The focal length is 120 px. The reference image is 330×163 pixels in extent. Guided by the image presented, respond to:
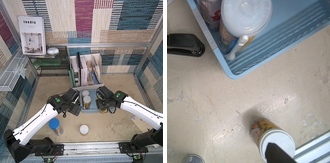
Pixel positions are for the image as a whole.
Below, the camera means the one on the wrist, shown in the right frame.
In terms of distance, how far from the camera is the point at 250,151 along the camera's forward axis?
301 millimetres

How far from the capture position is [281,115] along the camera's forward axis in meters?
0.321

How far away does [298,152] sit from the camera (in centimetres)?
33.3

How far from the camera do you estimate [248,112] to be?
0.300 m

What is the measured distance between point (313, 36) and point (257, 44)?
13.7cm

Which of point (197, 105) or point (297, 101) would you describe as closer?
point (197, 105)

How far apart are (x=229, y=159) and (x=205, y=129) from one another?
94 mm

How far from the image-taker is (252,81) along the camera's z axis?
303 millimetres

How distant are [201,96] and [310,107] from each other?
27.2 cm

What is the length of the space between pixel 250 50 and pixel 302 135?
0.235m

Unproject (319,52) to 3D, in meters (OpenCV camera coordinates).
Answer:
(0.162, -0.066, 0.346)

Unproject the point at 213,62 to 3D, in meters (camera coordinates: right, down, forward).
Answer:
(-0.088, -0.046, 0.278)

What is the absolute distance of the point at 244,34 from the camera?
14.8 cm

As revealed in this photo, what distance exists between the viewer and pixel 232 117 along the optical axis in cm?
28.9

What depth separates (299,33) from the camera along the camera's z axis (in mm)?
330

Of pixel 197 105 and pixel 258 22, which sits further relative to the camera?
pixel 197 105
